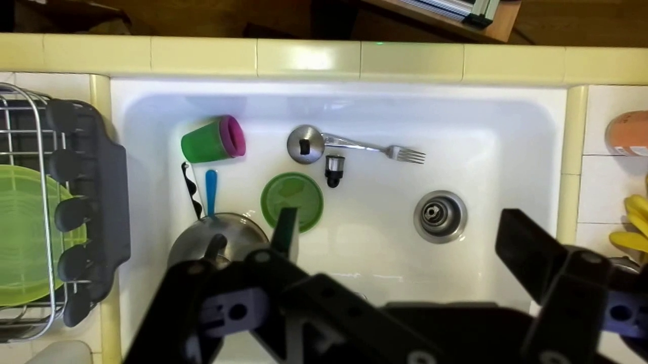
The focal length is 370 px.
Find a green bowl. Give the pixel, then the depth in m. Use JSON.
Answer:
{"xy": [292, 192], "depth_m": 0.726}

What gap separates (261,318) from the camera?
0.382 feet

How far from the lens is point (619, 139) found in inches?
21.06

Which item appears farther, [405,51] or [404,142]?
[404,142]

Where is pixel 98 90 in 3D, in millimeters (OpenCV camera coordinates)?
(-343, -140, 560)

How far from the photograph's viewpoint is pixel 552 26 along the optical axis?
153.2 cm

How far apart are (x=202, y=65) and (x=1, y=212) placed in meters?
0.339

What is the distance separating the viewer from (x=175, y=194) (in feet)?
2.421

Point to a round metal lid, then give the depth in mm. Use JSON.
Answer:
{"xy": [304, 144], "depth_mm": 727}

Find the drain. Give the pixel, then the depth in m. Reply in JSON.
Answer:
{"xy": [441, 218], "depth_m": 0.769}

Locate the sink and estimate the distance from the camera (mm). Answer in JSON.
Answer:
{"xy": [365, 232], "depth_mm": 769}

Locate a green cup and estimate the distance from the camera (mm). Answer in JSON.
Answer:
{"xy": [205, 141], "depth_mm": 690}

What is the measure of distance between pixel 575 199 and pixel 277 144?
1.713 feet

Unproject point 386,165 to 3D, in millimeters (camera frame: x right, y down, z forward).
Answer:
(121, -36, 753)

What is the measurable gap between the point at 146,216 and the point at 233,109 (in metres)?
0.247

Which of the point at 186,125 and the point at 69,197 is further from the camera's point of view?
the point at 186,125

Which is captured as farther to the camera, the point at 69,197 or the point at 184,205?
the point at 184,205

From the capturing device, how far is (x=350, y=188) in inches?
29.85

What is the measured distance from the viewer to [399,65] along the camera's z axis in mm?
570

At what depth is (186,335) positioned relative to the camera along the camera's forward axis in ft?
0.272

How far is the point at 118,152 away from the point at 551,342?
23.68 inches

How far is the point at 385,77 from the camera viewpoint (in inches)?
22.52

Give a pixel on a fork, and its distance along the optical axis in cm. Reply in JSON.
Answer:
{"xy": [372, 147], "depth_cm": 74.0}
